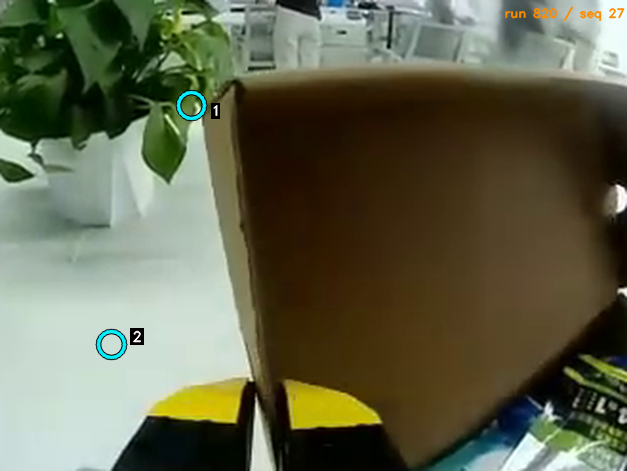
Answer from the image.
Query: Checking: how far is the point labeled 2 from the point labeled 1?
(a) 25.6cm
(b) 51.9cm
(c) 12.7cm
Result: a
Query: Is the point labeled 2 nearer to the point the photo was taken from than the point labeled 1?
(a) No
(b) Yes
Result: b
